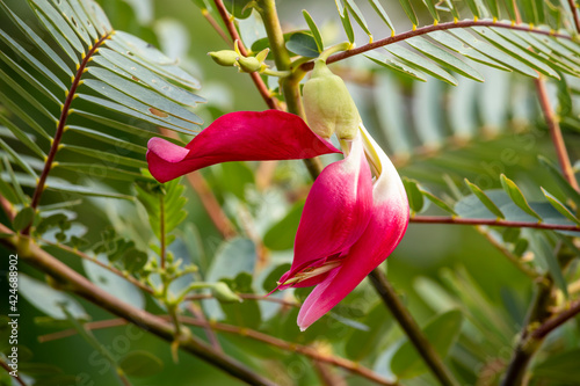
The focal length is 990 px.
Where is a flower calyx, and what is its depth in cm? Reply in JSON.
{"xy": [330, 104], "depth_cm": 27.7}
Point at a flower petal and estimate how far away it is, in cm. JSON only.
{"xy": [365, 245], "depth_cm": 26.6}
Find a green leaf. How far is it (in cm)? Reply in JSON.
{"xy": [136, 106], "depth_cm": 29.1}
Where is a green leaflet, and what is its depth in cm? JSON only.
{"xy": [494, 53], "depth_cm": 30.3}
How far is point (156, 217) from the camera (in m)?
0.34
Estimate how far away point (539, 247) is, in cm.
35.9
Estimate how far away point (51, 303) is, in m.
0.40
